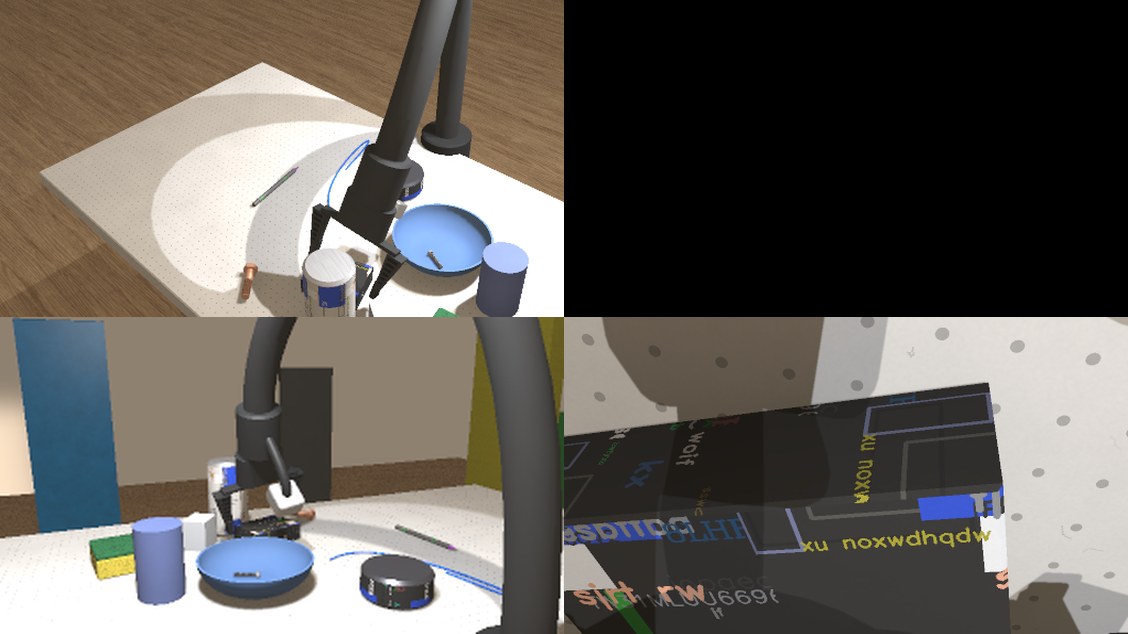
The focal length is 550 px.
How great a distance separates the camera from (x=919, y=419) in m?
0.09

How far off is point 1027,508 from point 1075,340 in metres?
0.04

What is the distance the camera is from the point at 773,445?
9.2cm

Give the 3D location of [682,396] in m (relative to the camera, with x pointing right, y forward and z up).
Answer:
(-0.030, 0.102, 0.015)

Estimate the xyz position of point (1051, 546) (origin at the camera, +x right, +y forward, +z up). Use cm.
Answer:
(4.3, 11.7, -1.5)

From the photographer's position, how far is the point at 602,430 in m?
0.11

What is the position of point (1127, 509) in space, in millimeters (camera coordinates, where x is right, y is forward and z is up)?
(54, 108, -7)

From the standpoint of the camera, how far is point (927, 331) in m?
0.09

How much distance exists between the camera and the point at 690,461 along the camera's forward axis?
0.09m

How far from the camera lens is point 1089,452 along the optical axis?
10.0 cm

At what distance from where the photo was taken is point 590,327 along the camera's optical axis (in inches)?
3.74

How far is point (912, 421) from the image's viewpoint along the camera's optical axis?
0.290ft

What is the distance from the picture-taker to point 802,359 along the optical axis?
9.5 cm

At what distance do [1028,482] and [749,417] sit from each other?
0.177ft

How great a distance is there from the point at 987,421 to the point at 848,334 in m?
0.03
